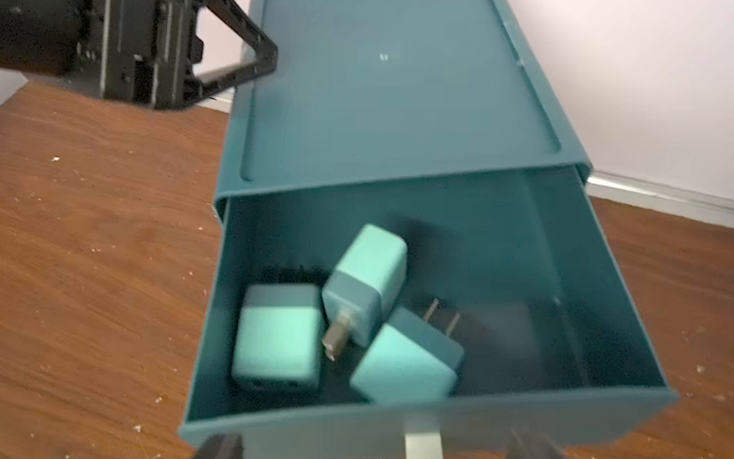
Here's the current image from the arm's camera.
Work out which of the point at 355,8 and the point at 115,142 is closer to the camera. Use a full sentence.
Of the point at 355,8 and the point at 115,142, the lower depth value goes to the point at 355,8.
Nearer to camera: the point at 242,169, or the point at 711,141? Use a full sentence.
For the point at 242,169 versus the point at 711,141, closer to the camera is the point at 242,169.
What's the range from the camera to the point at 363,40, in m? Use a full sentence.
Relative to the camera, the point at 363,40 sits at a depth of 0.323 metres.
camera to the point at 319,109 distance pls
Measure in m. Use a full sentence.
Looking through the camera, the point at 319,109 is about 0.276 metres away.
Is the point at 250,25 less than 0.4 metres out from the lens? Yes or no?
Yes.
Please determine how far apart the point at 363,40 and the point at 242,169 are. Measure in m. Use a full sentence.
The actual distance between the point at 363,40 and the point at 242,169 is close to 0.137 metres.
